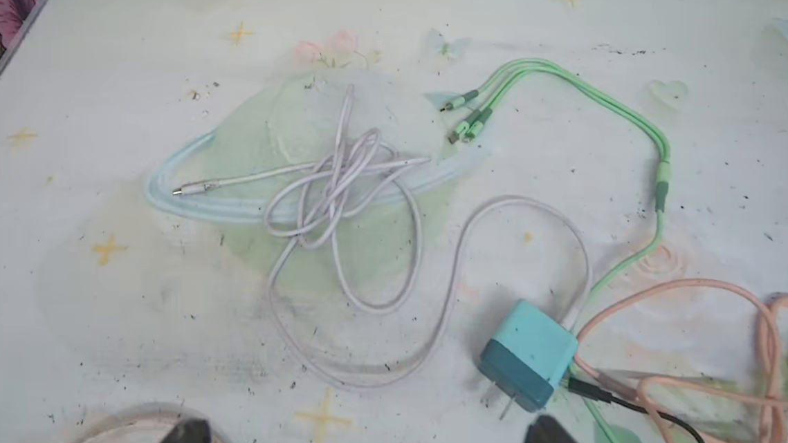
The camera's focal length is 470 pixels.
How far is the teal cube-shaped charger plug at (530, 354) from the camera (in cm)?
26.2
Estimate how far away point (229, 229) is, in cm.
33.6
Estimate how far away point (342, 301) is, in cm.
30.9
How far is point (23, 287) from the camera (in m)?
0.31
